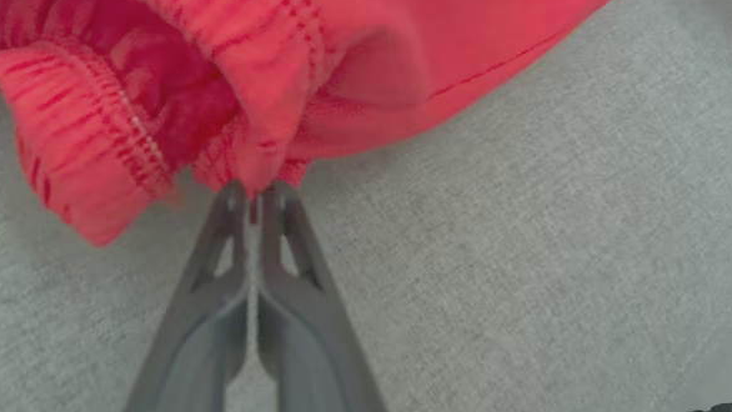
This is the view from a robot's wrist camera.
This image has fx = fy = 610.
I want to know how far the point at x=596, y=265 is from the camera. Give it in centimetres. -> 20.4 cm
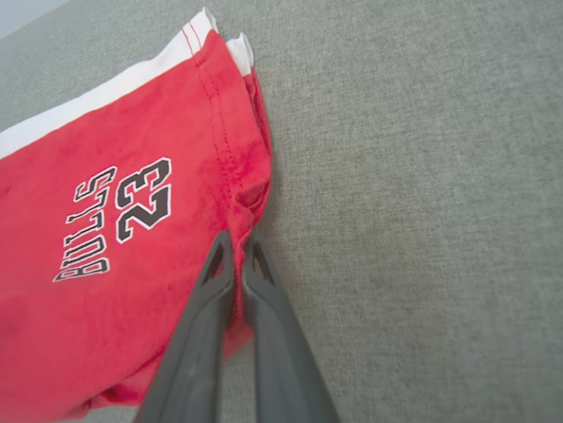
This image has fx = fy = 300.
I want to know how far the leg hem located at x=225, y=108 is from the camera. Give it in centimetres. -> 12.1 cm
